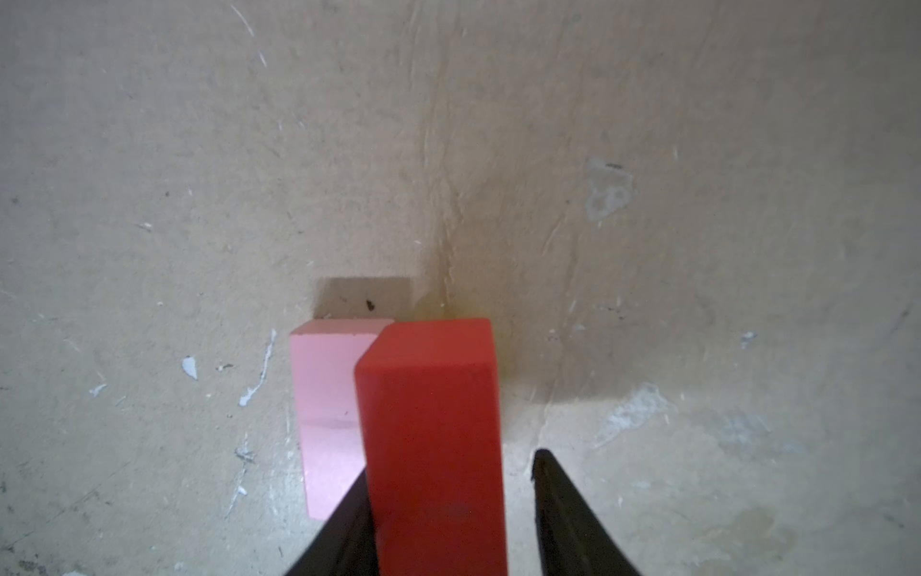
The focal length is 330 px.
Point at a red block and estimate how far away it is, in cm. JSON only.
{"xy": [427, 377], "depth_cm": 6.6}
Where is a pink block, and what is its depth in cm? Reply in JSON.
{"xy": [331, 344], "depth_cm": 9.6}
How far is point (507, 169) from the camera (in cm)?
10.1
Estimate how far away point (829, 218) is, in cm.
10.1
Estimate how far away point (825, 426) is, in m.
0.112
